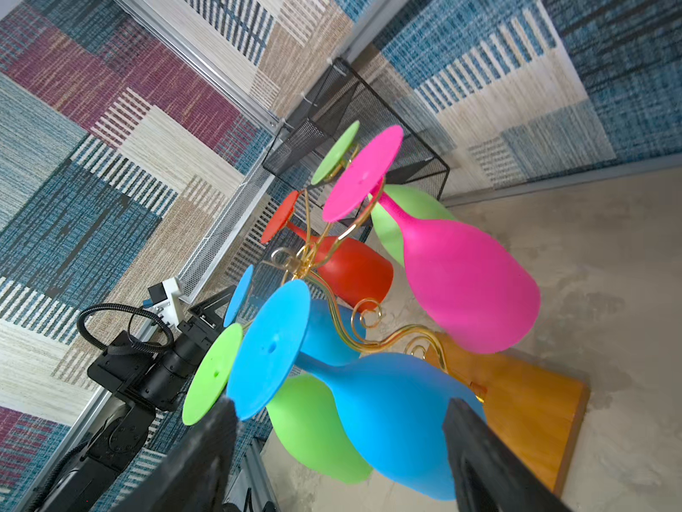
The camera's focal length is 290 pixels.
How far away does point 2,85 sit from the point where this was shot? 58.3cm
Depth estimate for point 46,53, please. 61.4cm
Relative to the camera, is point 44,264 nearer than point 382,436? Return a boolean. false
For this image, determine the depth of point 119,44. 67.4cm
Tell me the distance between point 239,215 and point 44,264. 41.2cm
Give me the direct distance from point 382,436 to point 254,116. 84.4cm
